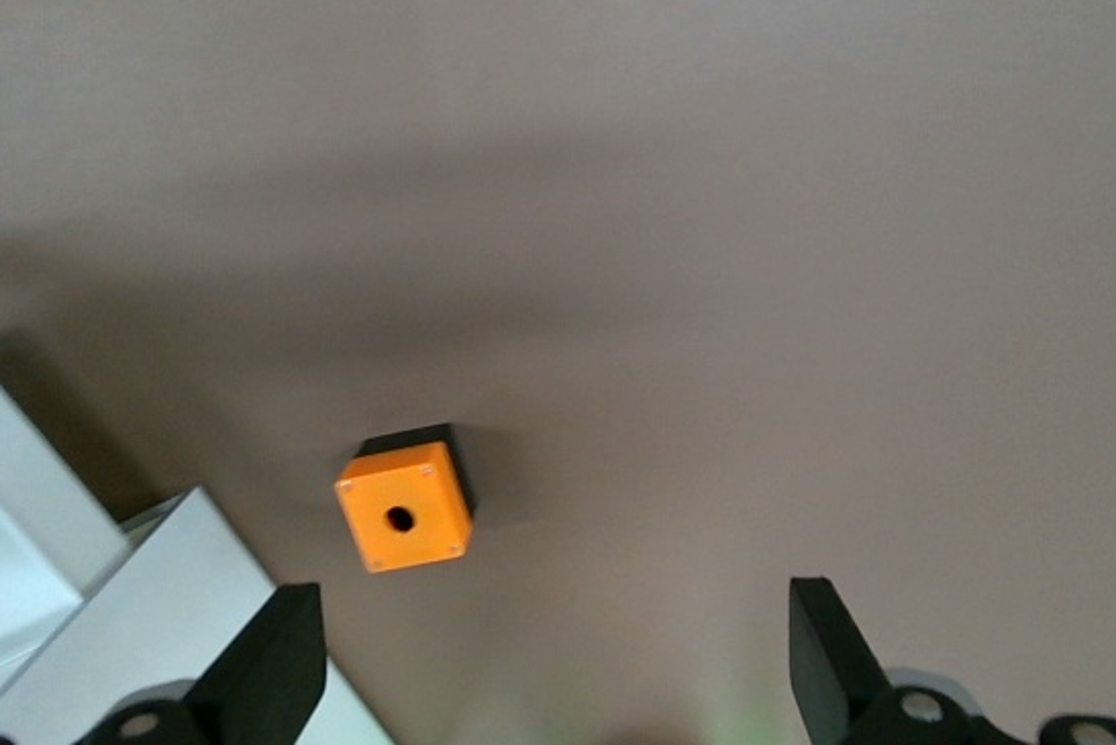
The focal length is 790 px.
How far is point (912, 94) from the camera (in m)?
0.517
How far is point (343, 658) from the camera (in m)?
0.670
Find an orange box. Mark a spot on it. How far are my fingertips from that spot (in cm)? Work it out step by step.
Where the fingertips would meet: at (557, 590), depth: about 16.4 cm
Orange box: at (402, 492), depth: about 54.6 cm
Ahead = object depth - fingertip depth = 54.6 - 16.4 = 38.2 cm
Right of the fingertips: about -13.2 cm
Down from the fingertips: about 7.1 cm
Total distance = sqrt(ahead^2 + right^2 + down^2) = sqrt(38.2^2 + (-13.2)^2 + 7.1^2) = 41.0 cm
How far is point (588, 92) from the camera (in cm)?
52.2
